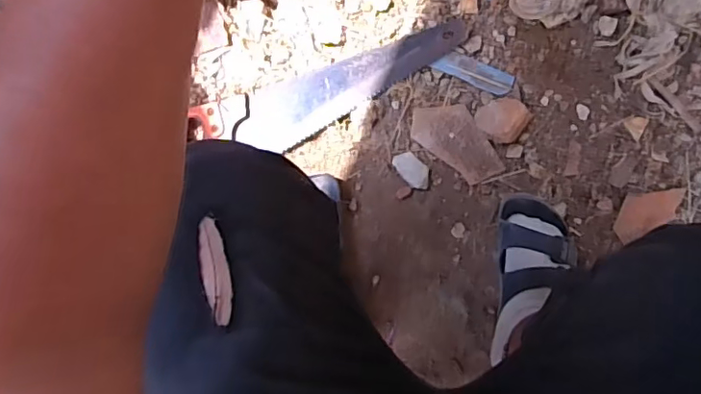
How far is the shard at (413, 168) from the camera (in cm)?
83.4
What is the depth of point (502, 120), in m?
0.806
